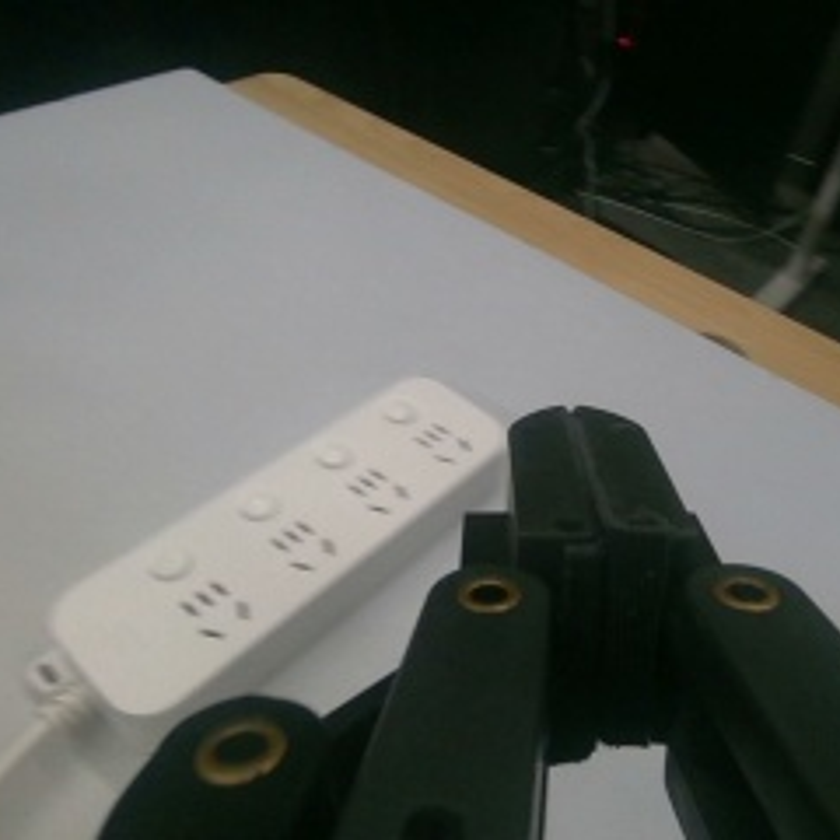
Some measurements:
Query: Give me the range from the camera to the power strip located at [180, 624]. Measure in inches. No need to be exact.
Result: 11
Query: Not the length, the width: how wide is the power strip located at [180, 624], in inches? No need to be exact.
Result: 3
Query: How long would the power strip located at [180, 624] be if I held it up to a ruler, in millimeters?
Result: 205
